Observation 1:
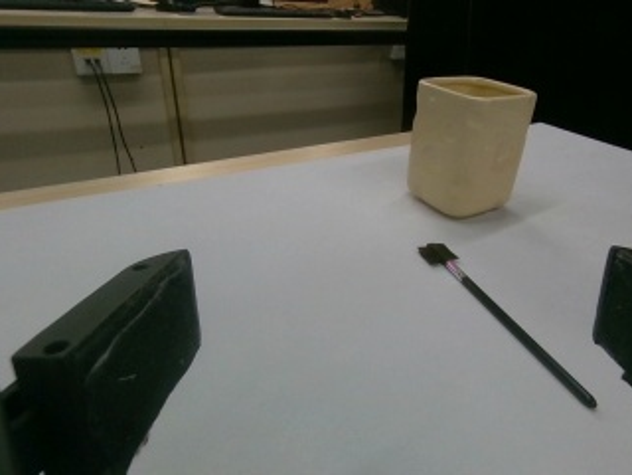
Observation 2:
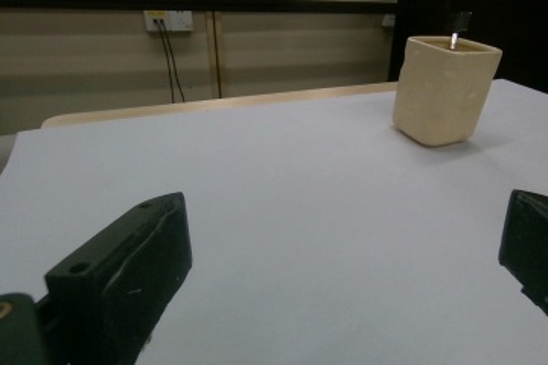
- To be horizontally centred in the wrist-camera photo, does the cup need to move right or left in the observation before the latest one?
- Left.
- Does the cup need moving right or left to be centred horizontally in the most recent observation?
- Left.
